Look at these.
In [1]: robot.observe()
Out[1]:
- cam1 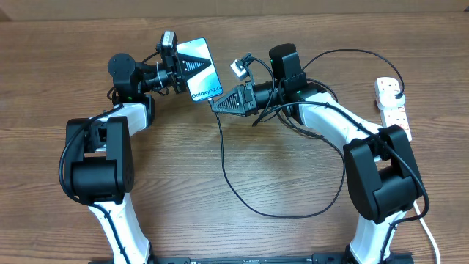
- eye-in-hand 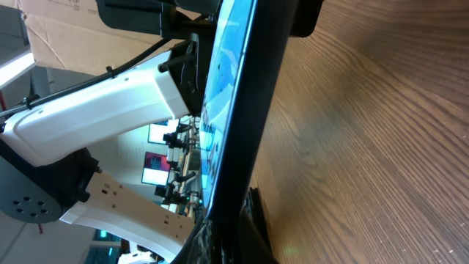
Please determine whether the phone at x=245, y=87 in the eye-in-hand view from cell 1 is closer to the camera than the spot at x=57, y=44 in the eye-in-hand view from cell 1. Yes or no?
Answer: yes
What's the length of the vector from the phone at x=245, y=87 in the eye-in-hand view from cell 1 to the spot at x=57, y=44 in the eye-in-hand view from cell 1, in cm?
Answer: 88.6 centimetres
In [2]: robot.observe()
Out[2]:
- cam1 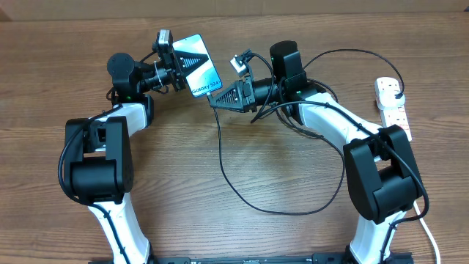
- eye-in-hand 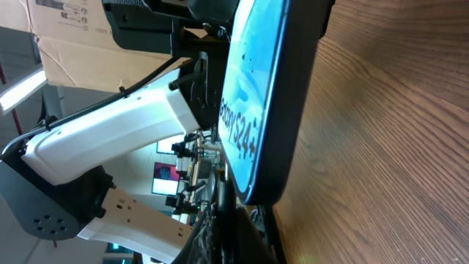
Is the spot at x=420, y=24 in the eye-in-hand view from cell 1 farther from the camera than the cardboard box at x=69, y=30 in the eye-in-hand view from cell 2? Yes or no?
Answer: no
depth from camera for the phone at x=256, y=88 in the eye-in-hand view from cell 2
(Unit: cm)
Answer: 5.1 centimetres
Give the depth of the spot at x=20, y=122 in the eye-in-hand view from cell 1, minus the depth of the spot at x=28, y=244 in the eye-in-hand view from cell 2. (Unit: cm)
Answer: -324.7 centimetres
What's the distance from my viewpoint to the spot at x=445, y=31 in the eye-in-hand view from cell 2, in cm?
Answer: 21.4 centimetres
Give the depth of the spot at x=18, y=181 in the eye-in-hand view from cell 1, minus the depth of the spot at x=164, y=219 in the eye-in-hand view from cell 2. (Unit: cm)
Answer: -11.3 centimetres
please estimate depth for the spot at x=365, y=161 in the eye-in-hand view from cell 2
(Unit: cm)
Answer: 28.8 centimetres
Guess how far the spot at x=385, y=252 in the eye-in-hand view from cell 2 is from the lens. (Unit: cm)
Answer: 24.7 centimetres
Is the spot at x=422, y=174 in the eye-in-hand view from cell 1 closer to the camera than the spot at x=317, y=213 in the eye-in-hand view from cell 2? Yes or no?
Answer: yes
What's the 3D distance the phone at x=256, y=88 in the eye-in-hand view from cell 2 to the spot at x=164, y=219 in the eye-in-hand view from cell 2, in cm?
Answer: 36.3 centimetres
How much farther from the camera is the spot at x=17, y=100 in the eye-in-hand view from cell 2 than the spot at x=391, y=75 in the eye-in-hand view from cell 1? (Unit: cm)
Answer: 237.1 centimetres
